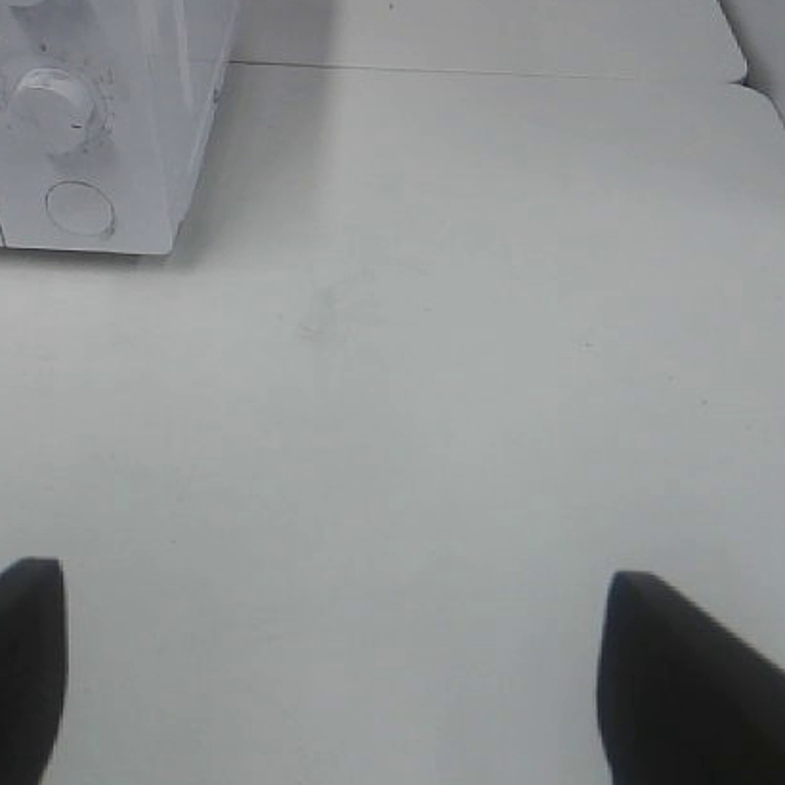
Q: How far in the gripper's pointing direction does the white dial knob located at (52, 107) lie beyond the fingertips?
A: 14.3 inches
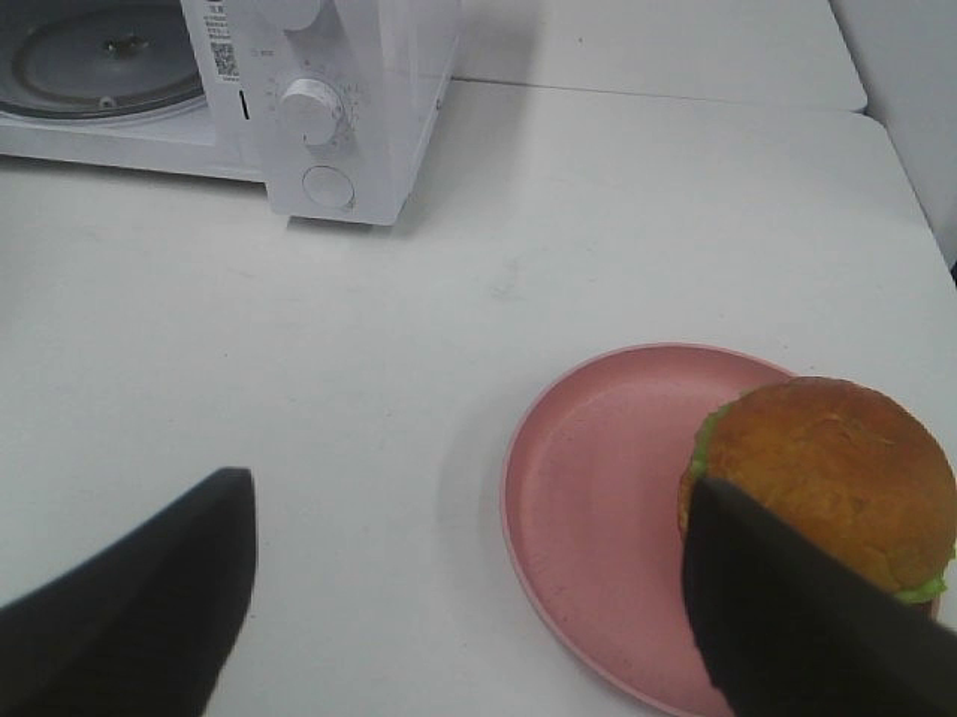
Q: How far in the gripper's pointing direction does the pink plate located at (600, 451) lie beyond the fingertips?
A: 10.0 inches
